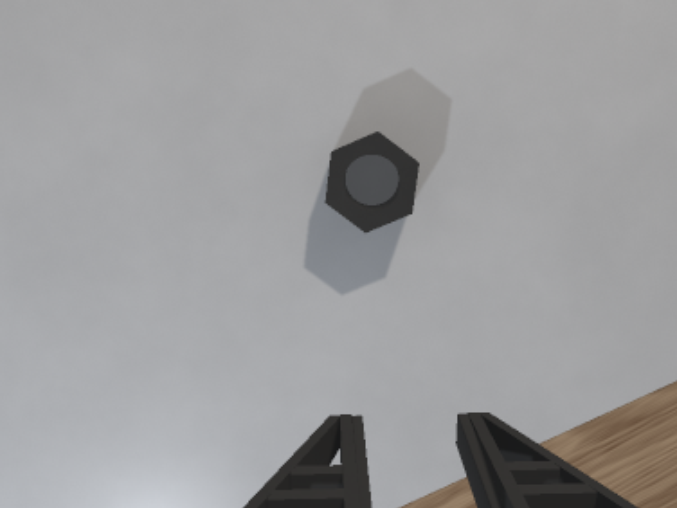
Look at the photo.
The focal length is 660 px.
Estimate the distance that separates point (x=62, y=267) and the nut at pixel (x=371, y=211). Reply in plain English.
Close to 15.5 cm.
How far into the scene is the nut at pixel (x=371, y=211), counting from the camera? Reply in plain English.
28.6 cm or so.
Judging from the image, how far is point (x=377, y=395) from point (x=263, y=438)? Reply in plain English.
About 6.1 cm.
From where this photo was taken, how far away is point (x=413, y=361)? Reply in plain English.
Point (x=413, y=361) sits about 32.1 cm away.
